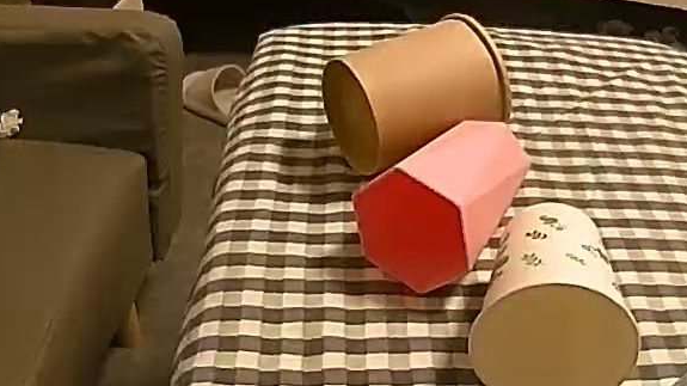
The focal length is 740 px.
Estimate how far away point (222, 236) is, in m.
0.395
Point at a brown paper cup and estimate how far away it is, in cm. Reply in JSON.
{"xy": [398, 93], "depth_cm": 39.7}
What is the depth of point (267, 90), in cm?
51.6
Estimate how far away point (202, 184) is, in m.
1.281
